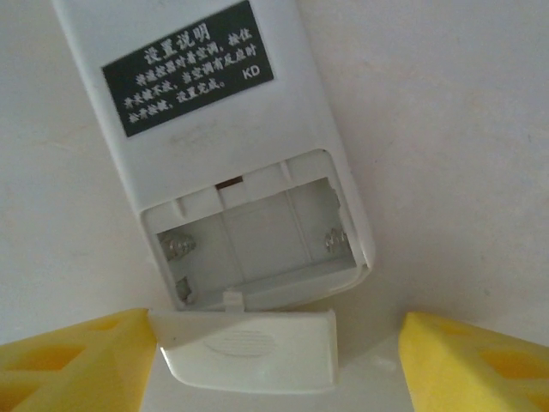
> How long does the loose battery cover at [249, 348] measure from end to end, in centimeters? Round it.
roughly 5 cm
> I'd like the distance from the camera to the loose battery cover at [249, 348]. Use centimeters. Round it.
roughly 9 cm
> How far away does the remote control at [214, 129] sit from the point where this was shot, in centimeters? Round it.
roughly 8 cm
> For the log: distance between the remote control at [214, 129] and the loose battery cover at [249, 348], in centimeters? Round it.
roughly 5 cm
